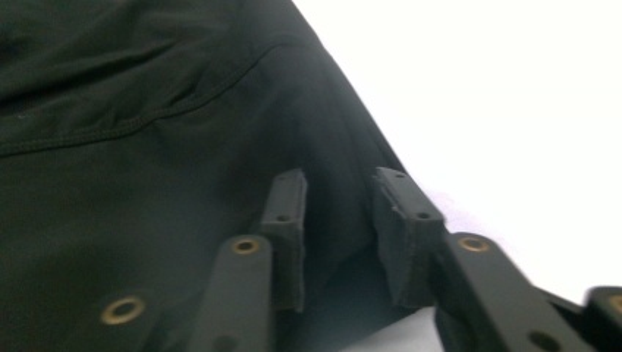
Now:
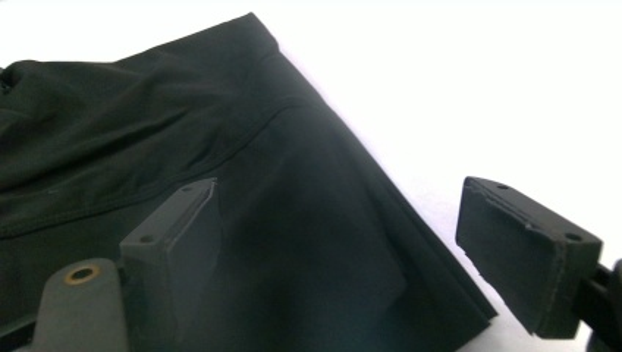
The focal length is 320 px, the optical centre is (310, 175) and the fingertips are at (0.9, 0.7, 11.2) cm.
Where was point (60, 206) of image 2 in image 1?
[32, 133]
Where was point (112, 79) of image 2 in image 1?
[94, 1]
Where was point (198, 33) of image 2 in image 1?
out of view
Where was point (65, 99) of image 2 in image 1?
[42, 18]
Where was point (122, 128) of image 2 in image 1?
[101, 55]
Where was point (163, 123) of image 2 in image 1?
[147, 55]
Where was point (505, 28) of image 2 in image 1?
out of view
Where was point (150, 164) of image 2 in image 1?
[131, 97]
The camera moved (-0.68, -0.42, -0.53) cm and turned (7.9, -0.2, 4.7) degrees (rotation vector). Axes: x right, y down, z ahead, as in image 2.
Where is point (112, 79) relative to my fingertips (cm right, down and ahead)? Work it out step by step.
Match in image 1: (94, 1)
Lens distortion: small
Without the rotation = (94, 1) rotated by (-7.9, 0.2, -4.7) degrees = (97, 71)
Parallax in x = 97 − 112 = -15 px
Pixels from centre = 97 − 310 = -213 px
Depth = (focal length × move right − pixels from centre × move ahead) / parallax = (320 × (-0.68) − (-213) × (-0.53)) / (-15) = (-217.6 − 112.89) / (-15) = -330.49 / (-15) = 22.0 cm
Right of the camera = (x − centre x) × depth / focal length = (112 − 310) × 22.0 / 320 = -13.6 cm
Down from the camera = (y − centre y) × depth / focal length = (79 − 175) × 22.0 / 320 = -6.6 cm
From the fingertips = (right, down, depth) − fingertips = (-13.6, -6.6, 22.0) − (0.9, 0.7, 11.2) = (-14.5, -7.3, 10.8) cm
Is that point where the fingertips would close? no
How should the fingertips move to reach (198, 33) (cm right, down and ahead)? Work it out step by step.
Match in image 1: out of view, so can't triangulate
Depth ≈ 23.7 cm
Right of the camera ≈ -8.3 cm
Down from the camera ≈ -10.7 cm
From the fingertips = (right, down, depth) − fingertips = (-8.3, -10.7, 23.7) − (0.9, 0.7, 11.2) = (-9.2, -11.4, 12.5) cm
Is that point where the fingertips would close? no
